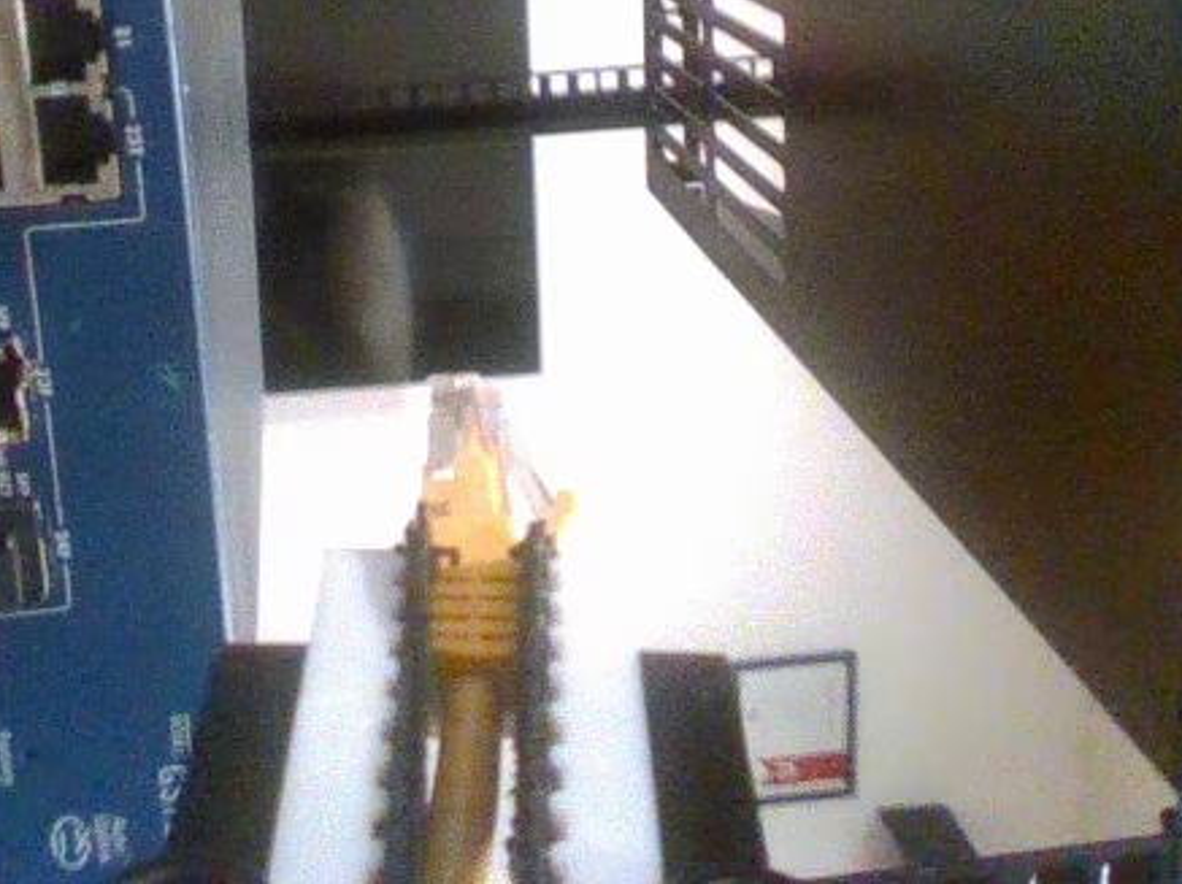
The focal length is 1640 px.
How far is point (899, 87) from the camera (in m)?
0.38
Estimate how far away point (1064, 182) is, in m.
0.30
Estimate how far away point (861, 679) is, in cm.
405.9
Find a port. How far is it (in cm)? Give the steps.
Pixel: (77, 133)
Endpoints: (73, 96), (82, 185)
Span in pixels = sqrt((82 - 73)^2 + (185 - 96)^2) = 89 px
Physical span ≈ 1.2 cm
Distance = focal length * physical span / span in pixels = 1640 * 1.2 / 89 = 22.1 cm
